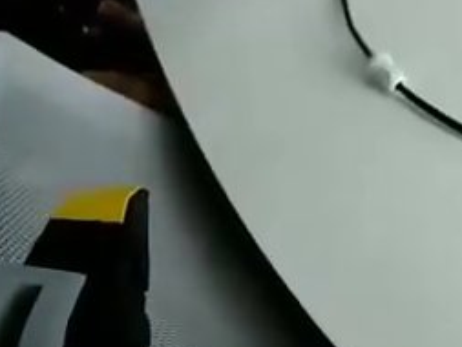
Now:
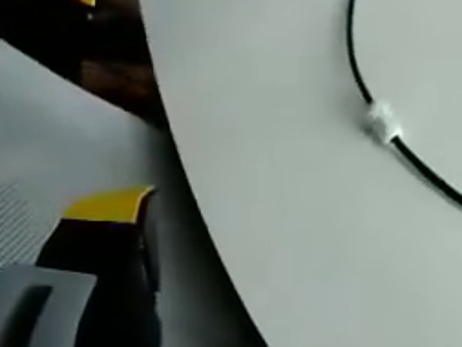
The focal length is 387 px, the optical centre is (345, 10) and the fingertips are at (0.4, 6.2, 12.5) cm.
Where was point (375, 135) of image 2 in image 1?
[379, 85]
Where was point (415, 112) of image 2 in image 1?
[415, 64]
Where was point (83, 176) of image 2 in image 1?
[92, 163]
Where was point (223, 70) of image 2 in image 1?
[226, 49]
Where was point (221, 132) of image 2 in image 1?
[230, 103]
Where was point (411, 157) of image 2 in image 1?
[417, 100]
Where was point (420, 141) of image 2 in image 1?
[423, 86]
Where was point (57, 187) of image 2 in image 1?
[68, 175]
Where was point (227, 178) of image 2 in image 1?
[240, 146]
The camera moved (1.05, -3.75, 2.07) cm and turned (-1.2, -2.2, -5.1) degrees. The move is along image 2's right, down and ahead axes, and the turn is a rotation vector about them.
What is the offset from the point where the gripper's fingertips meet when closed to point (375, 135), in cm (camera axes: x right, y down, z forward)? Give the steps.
In image 1: (379, 85)
Lens distortion: small
Corrected for the turn = (379, 85) rotated by (1.2, 2.2, 5.1) degrees = (387, 80)
Shift in y = 80 − 135 = -55 px
Pixels from centre = 80 − 10 = 70 px
Depth = (focal length × move down − pixels from centre × move ahead) / shift = (387 × (-3.75) − 70 × 2.07) / (-55) = (-1451.25 − 144.9) / (-55) = -1596.15 / (-55) = 29.0 cm
Right of the camera ≈ 2.3 cm
Down from the camera ≈ 9.8 cm
From the fingertips = (right, down, depth) − fingertips = (2.3, 9.8, 29.0) − (0.4, 6.2, 12.5) = (1.9, 3.6, 16.5) cm
Would closing now pinch that exact spot? no
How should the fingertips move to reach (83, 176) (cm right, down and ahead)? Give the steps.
In image 1: (92, 163)
Lens distortion: too large to triangulate
Depth ≈ 25.0 cm
Right of the camera ≈ -22.2 cm
Down from the camera ≈ 14.0 cm
From the fingertips = (right, down, depth) − fingertips = (-22.2, 14.0, 25.0) − (0.4, 6.2, 12.5) = (-22.6, 7.8, 12.5) cm
Would closing now pinch that exact spot? no
